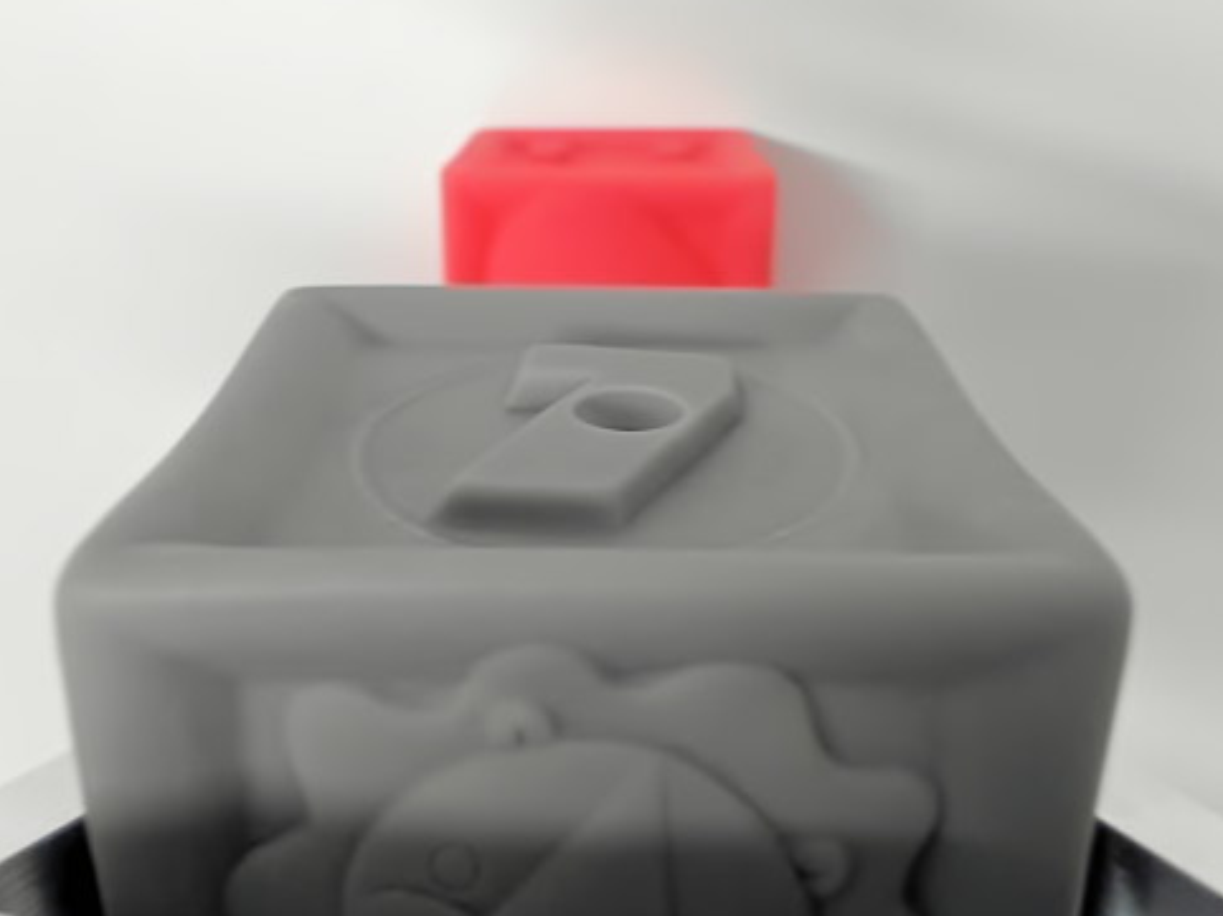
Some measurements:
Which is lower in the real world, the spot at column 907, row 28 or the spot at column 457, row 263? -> It's the spot at column 907, row 28.
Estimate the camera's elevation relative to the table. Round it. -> The camera is at 0.25 m.
